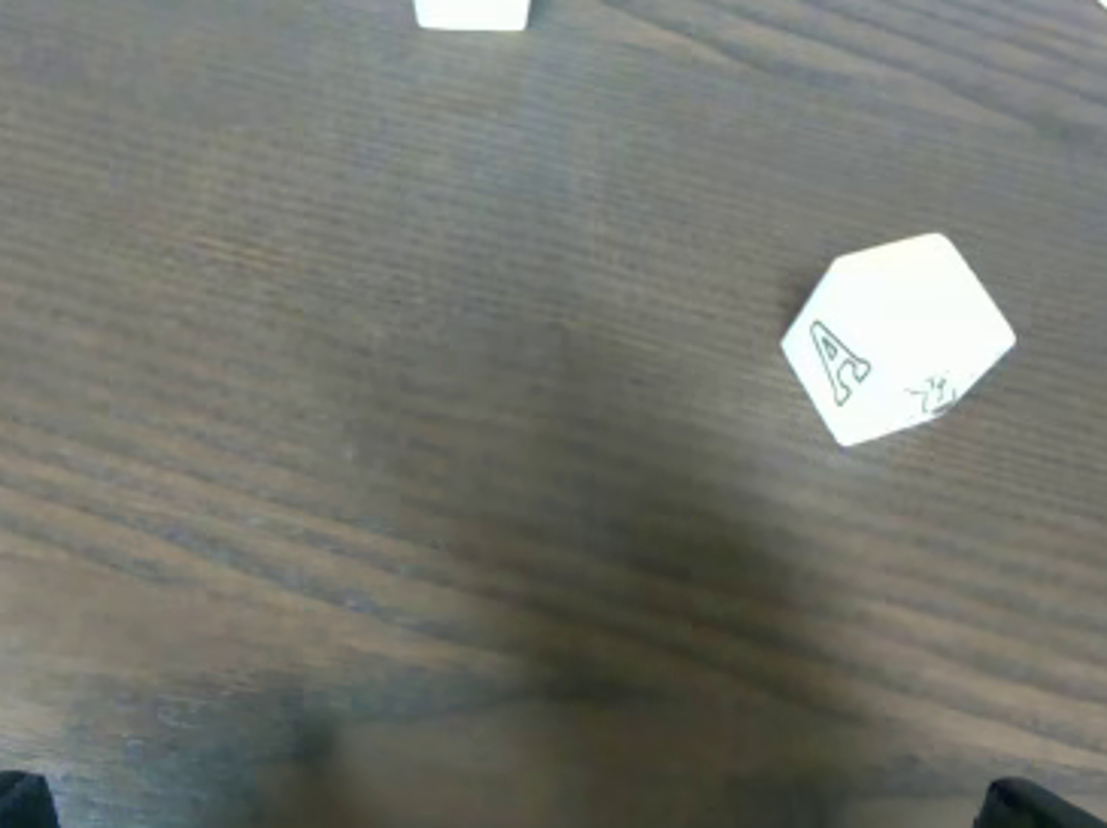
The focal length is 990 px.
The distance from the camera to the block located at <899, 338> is 19.5 cm.
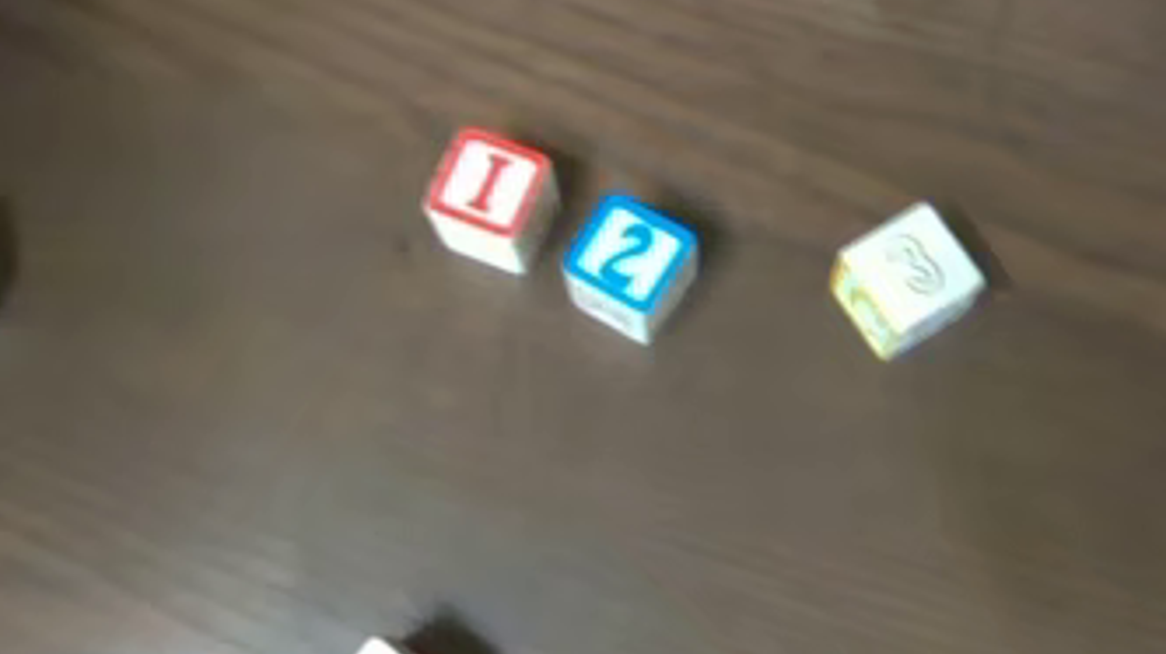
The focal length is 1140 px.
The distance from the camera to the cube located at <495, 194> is 34.5 cm.
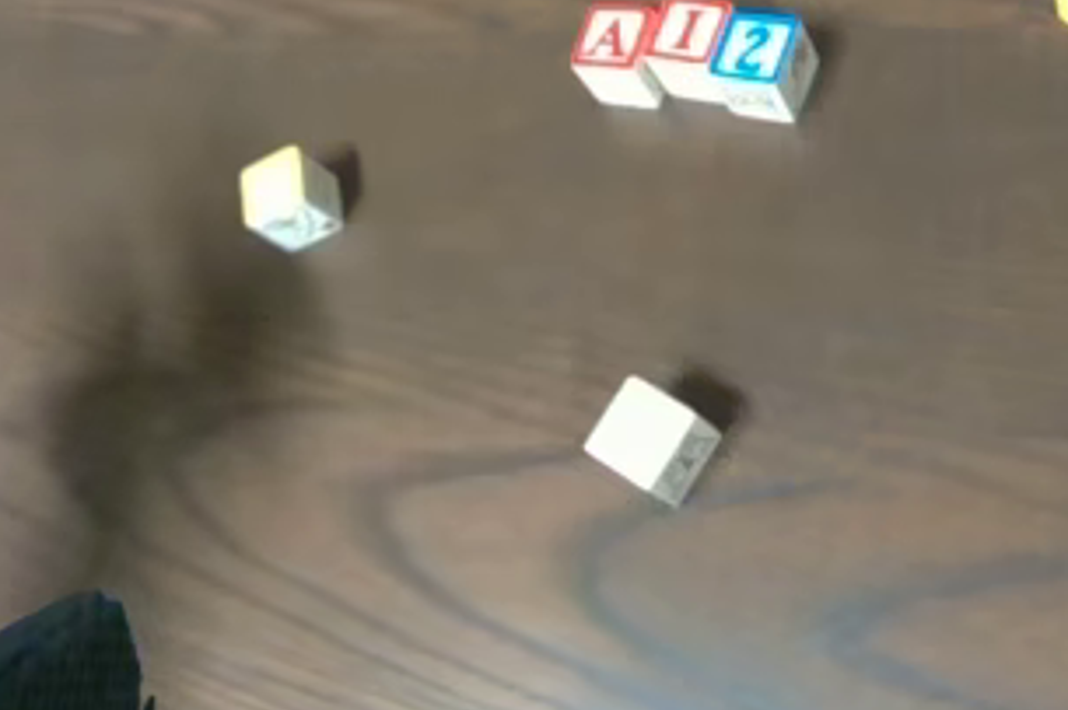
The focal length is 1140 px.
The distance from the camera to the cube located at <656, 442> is 38.0 cm.
